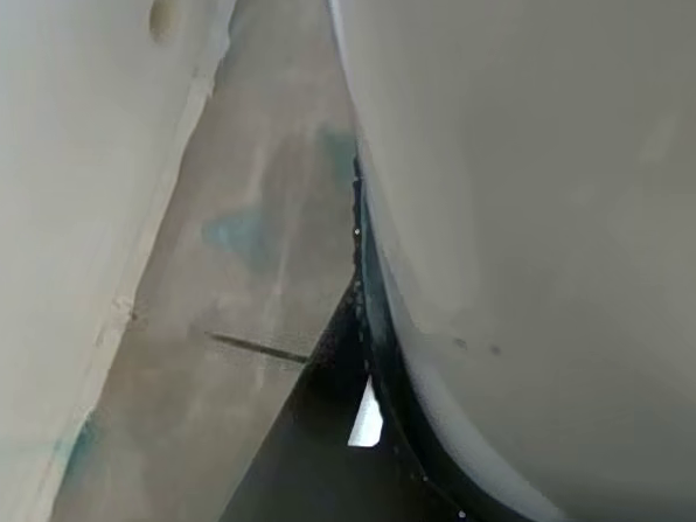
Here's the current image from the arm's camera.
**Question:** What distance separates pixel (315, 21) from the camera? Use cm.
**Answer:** Depth: 30.3 cm.

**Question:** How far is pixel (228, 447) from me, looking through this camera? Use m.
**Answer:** Somewhere near 0.267 m.

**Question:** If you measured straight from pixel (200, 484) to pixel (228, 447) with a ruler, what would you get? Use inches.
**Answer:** I get 0.6 in.

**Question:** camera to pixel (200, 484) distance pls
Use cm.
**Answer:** Pixel (200, 484) sits about 26.5 cm away.

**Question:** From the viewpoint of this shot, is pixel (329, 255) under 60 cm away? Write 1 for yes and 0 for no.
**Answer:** 1

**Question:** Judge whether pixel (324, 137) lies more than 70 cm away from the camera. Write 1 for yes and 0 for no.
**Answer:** 0

